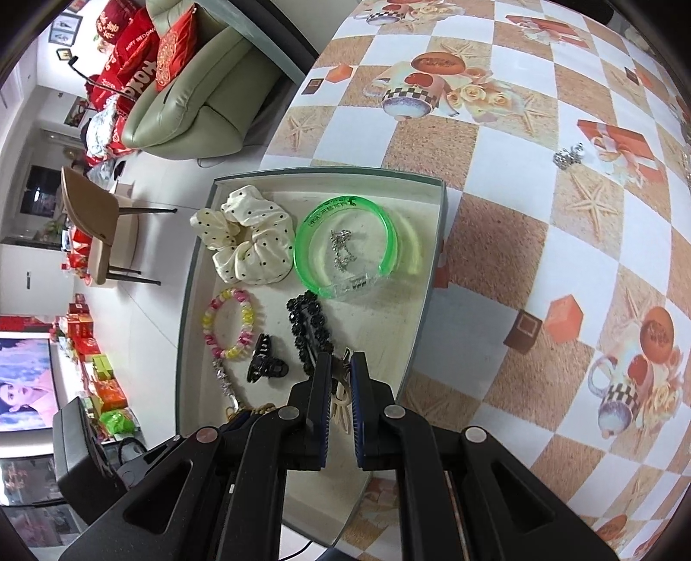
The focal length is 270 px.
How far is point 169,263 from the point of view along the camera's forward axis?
130.3 cm

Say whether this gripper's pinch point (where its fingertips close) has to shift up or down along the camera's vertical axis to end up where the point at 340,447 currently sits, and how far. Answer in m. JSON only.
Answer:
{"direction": "down", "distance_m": 0.083}

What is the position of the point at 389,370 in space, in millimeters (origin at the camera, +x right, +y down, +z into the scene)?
(35, 51, 175)

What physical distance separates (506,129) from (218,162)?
138.8 cm

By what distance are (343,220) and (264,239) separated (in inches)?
2.57

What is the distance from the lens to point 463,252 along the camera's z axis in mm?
161

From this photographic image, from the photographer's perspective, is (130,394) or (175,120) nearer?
(175,120)

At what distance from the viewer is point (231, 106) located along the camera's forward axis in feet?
2.278

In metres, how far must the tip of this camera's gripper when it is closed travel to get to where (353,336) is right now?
0.059

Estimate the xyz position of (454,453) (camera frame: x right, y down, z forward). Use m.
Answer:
(0.033, 0.046, 0.061)

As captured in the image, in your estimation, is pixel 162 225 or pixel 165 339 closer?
pixel 165 339

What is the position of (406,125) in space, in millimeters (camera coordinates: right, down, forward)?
(55, -139, 181)

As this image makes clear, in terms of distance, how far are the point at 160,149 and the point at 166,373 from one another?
124.8 cm

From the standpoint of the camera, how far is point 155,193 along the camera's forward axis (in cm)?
151.7

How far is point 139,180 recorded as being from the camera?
1.764 meters

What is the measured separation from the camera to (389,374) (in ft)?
0.572

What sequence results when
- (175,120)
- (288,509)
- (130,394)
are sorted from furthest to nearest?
(130,394), (175,120), (288,509)

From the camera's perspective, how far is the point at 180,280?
4.026 ft

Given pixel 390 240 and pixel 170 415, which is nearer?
pixel 390 240

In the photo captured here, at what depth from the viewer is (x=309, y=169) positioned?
0.177 metres

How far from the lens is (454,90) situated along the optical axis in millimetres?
161

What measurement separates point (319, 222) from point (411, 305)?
9.4 cm

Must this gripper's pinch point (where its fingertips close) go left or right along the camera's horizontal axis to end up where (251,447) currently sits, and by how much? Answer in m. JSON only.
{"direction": "left", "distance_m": 0.024}

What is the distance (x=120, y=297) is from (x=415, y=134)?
2.477 m

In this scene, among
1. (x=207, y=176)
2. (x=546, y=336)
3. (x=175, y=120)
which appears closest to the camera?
(x=546, y=336)

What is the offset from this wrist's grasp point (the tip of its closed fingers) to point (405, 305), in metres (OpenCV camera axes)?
(0.044, -0.029, 0.044)

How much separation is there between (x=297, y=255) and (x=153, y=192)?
204.7cm
